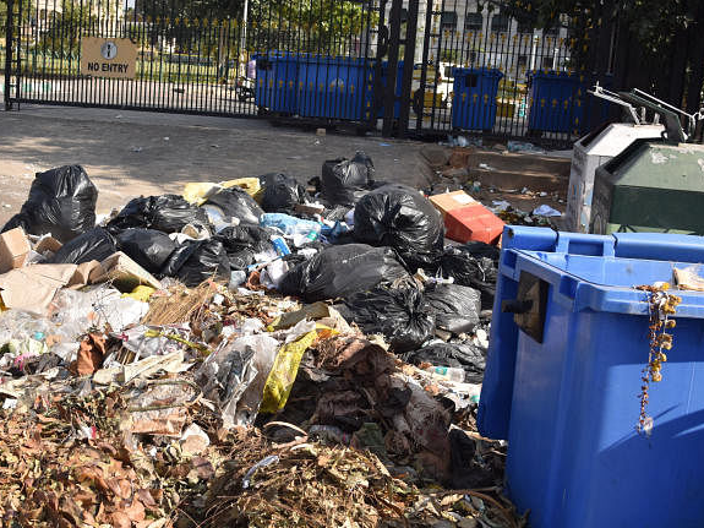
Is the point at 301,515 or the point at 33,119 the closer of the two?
the point at 301,515

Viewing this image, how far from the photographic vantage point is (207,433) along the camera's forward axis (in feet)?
11.4

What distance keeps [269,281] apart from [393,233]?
855mm

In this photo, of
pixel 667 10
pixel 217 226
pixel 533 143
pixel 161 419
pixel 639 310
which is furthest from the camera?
pixel 533 143

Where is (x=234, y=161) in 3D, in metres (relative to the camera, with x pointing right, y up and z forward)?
(-1.31, 1.14, 10.55)

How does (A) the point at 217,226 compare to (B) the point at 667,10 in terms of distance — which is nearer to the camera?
(A) the point at 217,226

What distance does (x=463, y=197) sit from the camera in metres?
7.09

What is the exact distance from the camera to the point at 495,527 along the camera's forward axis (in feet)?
9.99

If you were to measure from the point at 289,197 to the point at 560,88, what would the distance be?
7.47 metres

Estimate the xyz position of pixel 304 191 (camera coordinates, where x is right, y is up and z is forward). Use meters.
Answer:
(-0.40, 0.60, 7.94)

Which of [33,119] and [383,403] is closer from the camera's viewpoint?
[383,403]

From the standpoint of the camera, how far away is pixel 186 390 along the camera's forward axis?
3616mm

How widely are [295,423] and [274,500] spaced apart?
91 cm

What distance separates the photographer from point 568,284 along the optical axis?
2.79 m

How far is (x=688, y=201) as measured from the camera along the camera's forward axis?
16.2 feet

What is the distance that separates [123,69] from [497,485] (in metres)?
12.0

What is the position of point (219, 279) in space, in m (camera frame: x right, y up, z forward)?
(-0.76, -0.09, 5.46)

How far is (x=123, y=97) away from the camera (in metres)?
19.6

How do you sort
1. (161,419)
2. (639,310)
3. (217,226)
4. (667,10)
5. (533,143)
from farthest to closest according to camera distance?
(533,143), (667,10), (217,226), (161,419), (639,310)

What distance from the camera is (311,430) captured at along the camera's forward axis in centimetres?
366

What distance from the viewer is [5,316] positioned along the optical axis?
439 centimetres

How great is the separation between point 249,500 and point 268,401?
0.89 metres

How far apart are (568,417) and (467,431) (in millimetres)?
1050
